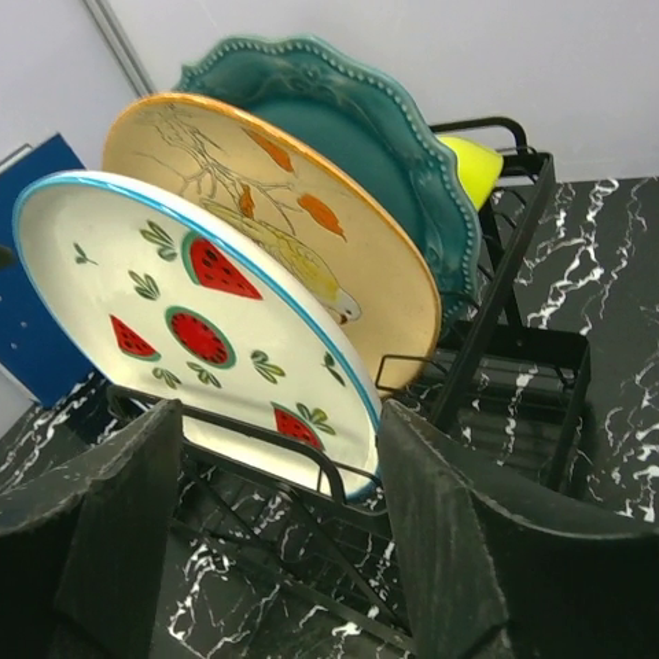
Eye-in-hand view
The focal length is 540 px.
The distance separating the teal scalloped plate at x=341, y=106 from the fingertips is 16.4 centimetres.
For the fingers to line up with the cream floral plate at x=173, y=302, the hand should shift 4.7 centimetres left.
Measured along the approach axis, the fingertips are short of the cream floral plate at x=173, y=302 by 8.8 centimetres.
